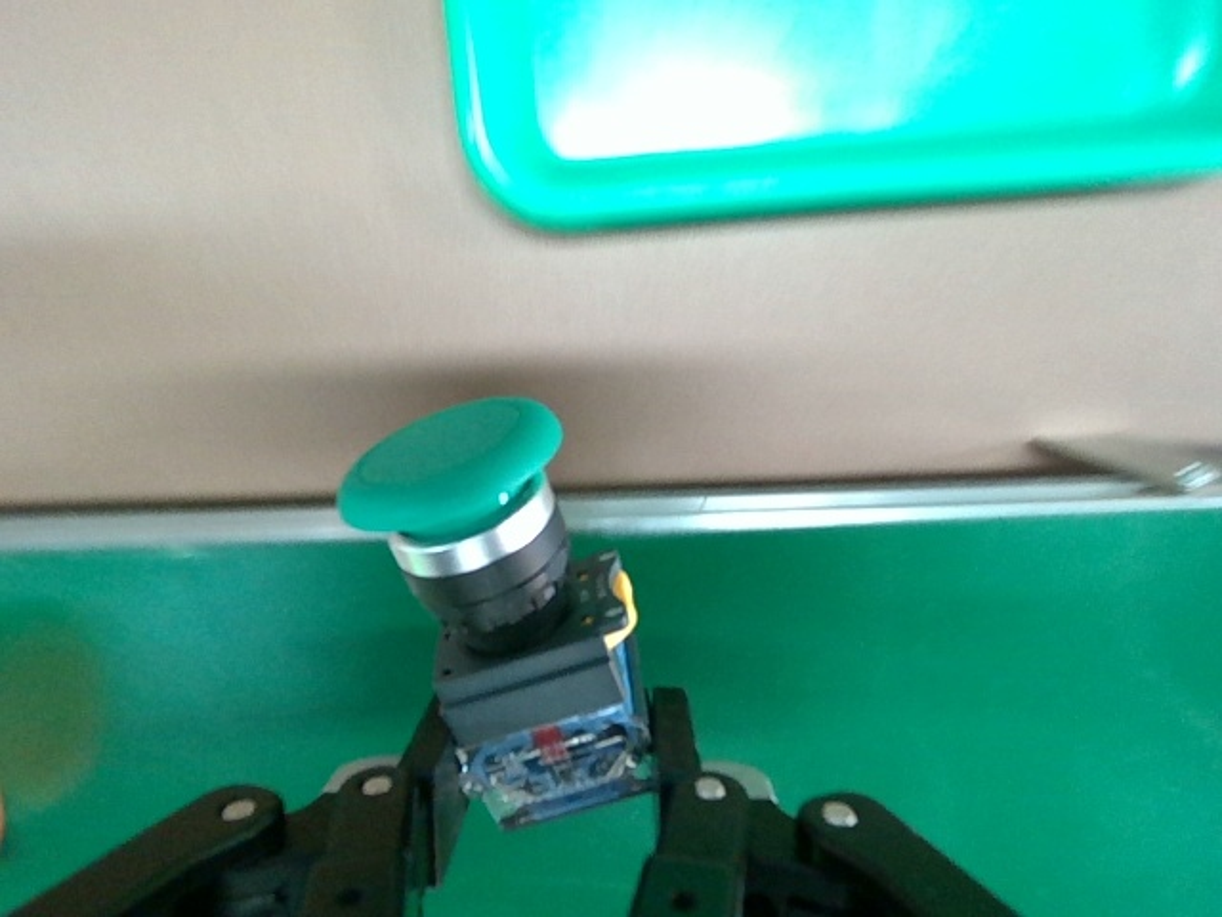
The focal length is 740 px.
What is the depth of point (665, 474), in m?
0.259
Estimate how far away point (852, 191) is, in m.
0.219
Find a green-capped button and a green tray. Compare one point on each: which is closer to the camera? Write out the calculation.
Green-capped button: pixel (443, 478), depth ≈ 11.8 cm
Green tray: pixel (613, 113), depth ≈ 22.9 cm
Comparison: 11.8 < 22.9
Answer: green-capped button
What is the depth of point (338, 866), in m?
0.092
